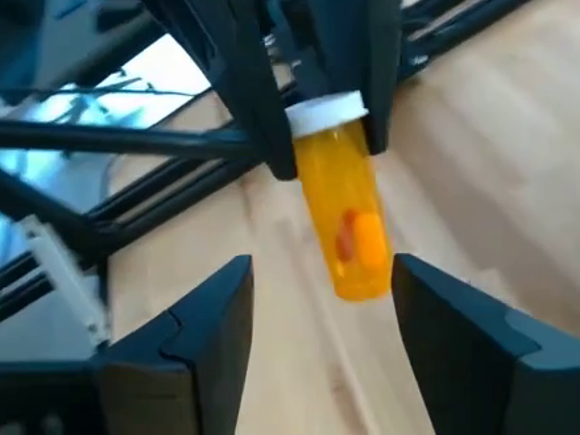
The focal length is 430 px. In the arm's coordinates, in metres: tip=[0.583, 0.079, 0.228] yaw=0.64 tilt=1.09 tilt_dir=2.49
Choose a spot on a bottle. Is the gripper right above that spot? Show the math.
Bottle: pixel (340, 211)
Going straight down, the gripper lands at: (362, 303)
Error right in the image ~ 0.003 m
Error up in the image ~ 0.020 m
Image right, in the arm's axes = (cos(yaw), sin(yaw)) = (cos(0.64), sin(0.64)) = (0.802, 0.597)
Image up, in the arm's axes = (-sin(yaw), cos(yaw)) = (-0.597, 0.802)
Move = error right * image right + error up * image up = 0.003 * (0.802, 0.597) + 0.020 * (-0.597, 0.802) = (-0.010, 0.018) m
New position = tip + move = (0.583, 0.079) + (-0.010, 0.018) = (0.573, 0.097) m
Length of the move = sqrt((-0.010)**2 + 0.018**2) = 0.021 m
Lined up (within 0.02 m)? 0.021 >= 0.02, so no
